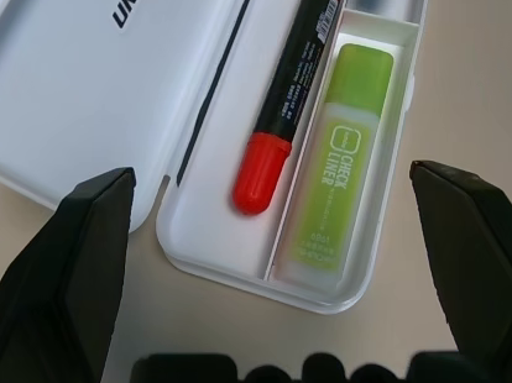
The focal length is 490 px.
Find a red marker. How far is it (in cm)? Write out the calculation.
Location: (268, 148)
Endpoints: (269, 88), (304, 101)
Apparent size = sqrt((304 - 269)^2 + (101 - 88)^2) = 37 px
Real size ≈ 1.6 cm
Depth = focal length * real size / apparent size = 490 * 1.6 / 37 = 21.2 cm
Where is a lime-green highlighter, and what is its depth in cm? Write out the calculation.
Location: (332, 174)
Endpoints: (305, 159), (366, 175)
Apparent size = sqrt((366 - 305)^2 + (175 - 159)^2) = 63 px
Real size ≈ 2.6 cm
Depth = focal length * real size / apparent size = 490 * 2.6 / 63 = 20.2 cm
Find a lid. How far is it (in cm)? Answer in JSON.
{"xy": [79, 75], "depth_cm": 16.8}
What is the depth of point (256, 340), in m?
0.18
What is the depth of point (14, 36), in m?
0.15
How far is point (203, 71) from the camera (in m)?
0.22
